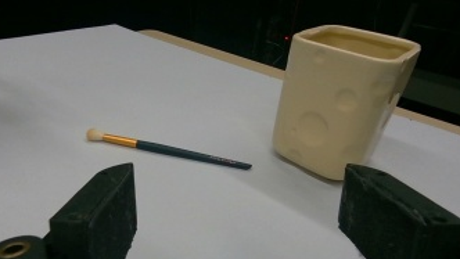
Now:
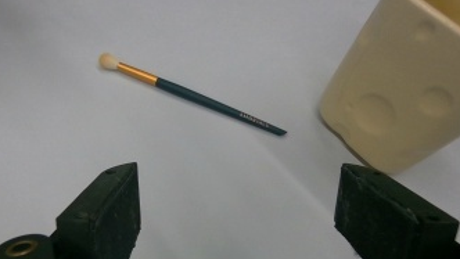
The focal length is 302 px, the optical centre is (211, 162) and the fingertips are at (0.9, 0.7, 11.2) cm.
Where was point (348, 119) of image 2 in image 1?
[296, 142]
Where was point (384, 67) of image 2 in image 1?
[306, 89]
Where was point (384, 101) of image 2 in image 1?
[315, 115]
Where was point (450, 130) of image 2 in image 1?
[366, 119]
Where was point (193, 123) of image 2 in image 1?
[171, 169]
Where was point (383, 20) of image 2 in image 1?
[294, 59]
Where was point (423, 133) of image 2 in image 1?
[349, 128]
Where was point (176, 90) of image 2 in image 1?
[154, 147]
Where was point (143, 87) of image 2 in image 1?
[125, 150]
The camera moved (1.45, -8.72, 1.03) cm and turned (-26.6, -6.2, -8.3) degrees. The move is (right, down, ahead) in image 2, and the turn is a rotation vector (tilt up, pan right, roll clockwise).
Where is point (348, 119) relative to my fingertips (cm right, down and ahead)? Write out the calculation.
Match in image 1: (296, 142)
Lens distortion: small
Without the rotation = (296, 142) rotated by (26.6, 6.2, 8.3) degrees = (363, 0)
Shift in y = 0 − 119 = -119 px
Pixels from centre = 0 − 162 = -162 px
Depth = (focal length × move down − pixels from centre × move ahead) / shift = (302 × (-8.72) − (-162) × 1.03) / (-119) = (-2633.44 − (-166.86)) / (-119) = -2466.58 / (-119) = 20.7 cm
Right of the camera = (x − centre x) × depth / focal length = (348 − 211) × 20.7 / 302 = 9.4 cm
Down from the camera = (y − centre y) × depth / focal length = (119 − 162) × 20.7 / 302 = -2.9 cm
From the fingertips = (right, down, depth) − fingertips = (9.4, -2.9, 20.7) − (0.9, 0.7, 11.2) = (8.5, -3.6, 9.5) cm
Between the fingers? no
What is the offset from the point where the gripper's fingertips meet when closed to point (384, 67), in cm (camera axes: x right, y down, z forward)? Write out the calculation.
Match in image 1: (306, 89)
Lens distortion: small
Without the rotation = (306, 89) rotated by (26.6, 6.2, 8.3) degrees = (400, -77)
Shift in y = -77 − 67 = -144 px
Pixels from centre = -77 − 162 = -239 px
Depth = (focal length × move down − pixels from centre × move ahead) / shift = (302 × (-8.72) − (-239) × 1.03) / (-144) = (-2633.44 − (-246.17)) / (-144) = -2387.27 / (-144) = 16.6 cm
Right of the camera = (x − centre x) × depth / focal length = (384 − 211) × 16.6 / 302 = 9.5 cm
Down from the camera = (y − centre y) × depth / focal length = (67 − 162) × 16.6 / 302 = -5.2 cm
From the fingertips = (right, down, depth) − fingertips = (9.5, -5.2, 16.6) − (0.9, 0.7, 11.2) = (8.6, -5.9, 5.4) cm
Between the fingers? no
